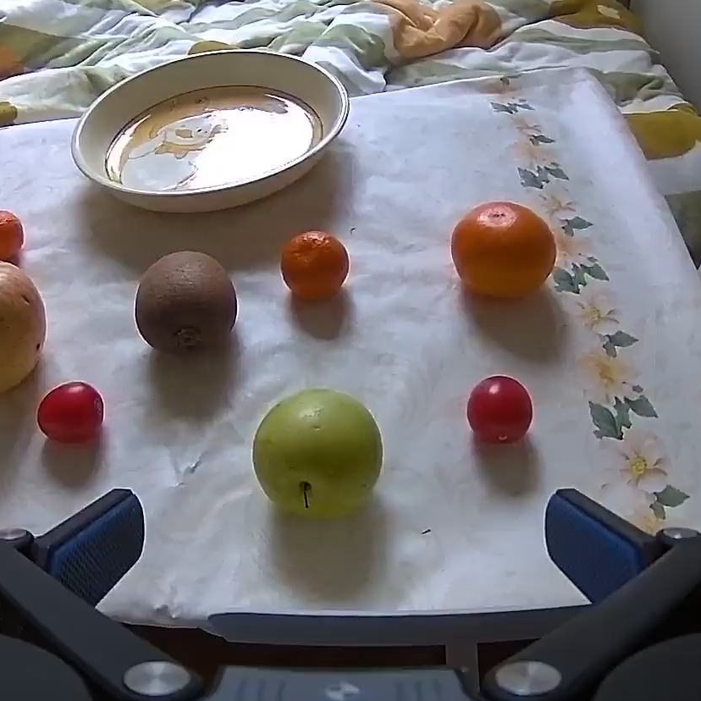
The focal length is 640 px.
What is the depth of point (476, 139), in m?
0.445
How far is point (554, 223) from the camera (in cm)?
38.6
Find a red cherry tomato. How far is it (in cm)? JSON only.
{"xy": [498, 404], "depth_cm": 27.9}
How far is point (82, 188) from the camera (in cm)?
42.0
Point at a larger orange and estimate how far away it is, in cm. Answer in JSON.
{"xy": [502, 244], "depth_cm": 32.1}
